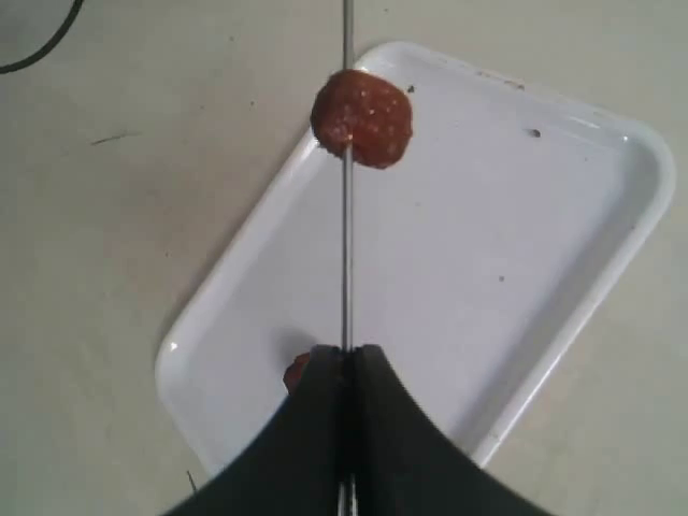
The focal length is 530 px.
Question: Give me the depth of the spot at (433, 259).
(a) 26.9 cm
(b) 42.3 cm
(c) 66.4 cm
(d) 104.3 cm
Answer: (a) 26.9 cm

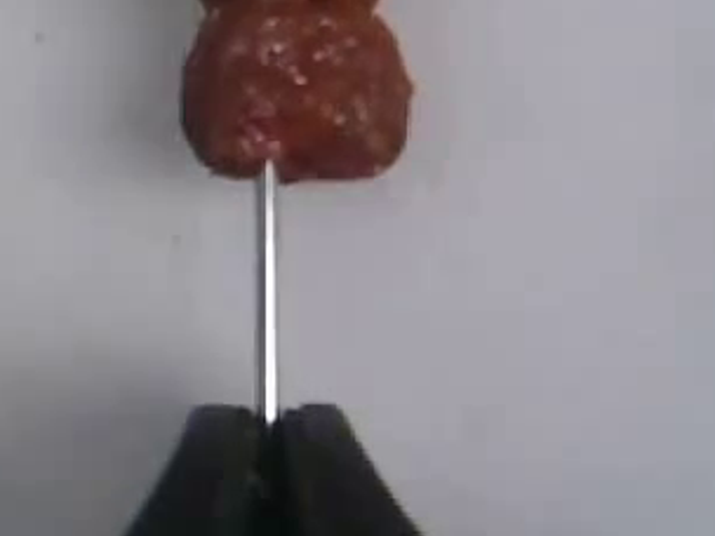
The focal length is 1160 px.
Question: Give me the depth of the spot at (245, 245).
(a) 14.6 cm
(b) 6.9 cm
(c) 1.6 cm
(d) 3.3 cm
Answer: (a) 14.6 cm

